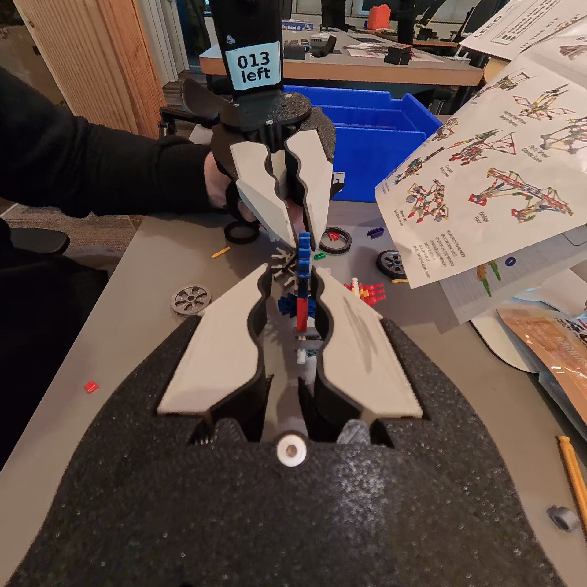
Question: What is the true 3D distance from the point at (327, 96) to the point at (330, 83)? Tell me briefly.
Answer: The point at (330, 83) lies at a distance from the point at (327, 96) of about 0.321 m.

Question: Check whether the point at (326, 579) lies at a greater depth than the point at (538, 279). Write 1 for yes and 0 for no.
Answer: 0

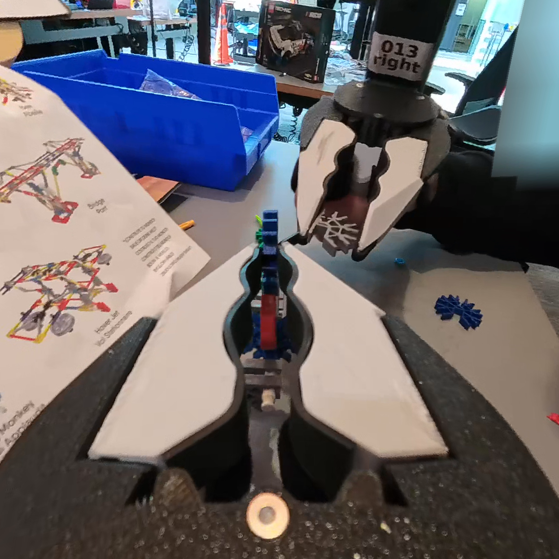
Question: What is the true 3D distance from the point at (9, 42) to the point at (379, 189)? Tell me briefly.
Answer: The point at (379, 189) lies at a distance from the point at (9, 42) of about 0.236 m.

Question: Check whether the point at (63, 249) lies at a greater depth than the point at (261, 500). Write 1 for yes and 0 for no.
Answer: 1

